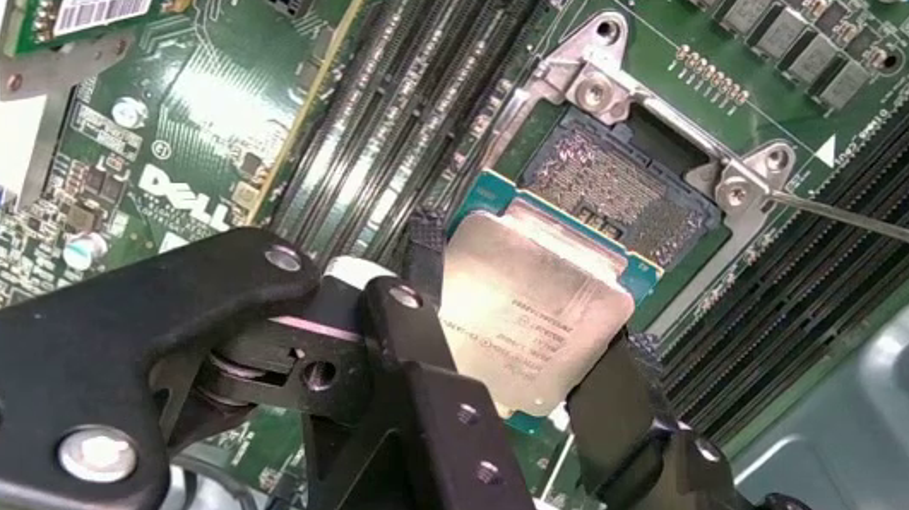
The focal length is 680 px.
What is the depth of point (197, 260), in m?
0.093
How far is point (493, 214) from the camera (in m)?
0.139
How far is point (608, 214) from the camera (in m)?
0.184
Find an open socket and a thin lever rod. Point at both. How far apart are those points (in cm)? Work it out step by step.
Open socket: pixel (623, 183), depth ≈ 17.9 cm
Thin lever rod: pixel (880, 226), depth ≈ 14.0 cm
Difference across the image ≈ 4.8 cm
Depth difference = 17.9 − 14.0 = 3.9 cm
Distance = √(difference across the image² + depth difference²) = √(4.8² + 3.9²) = 6.2 cm
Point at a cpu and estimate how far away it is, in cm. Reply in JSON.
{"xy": [533, 319], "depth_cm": 14.7}
